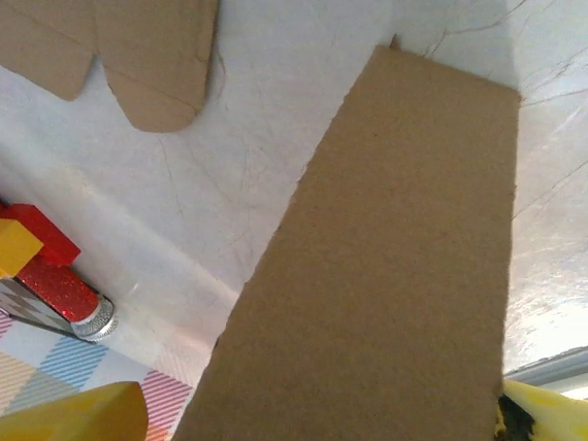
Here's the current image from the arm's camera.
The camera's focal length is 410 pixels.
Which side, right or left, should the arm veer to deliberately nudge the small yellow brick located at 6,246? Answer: left
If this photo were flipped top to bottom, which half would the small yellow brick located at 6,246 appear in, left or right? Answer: left
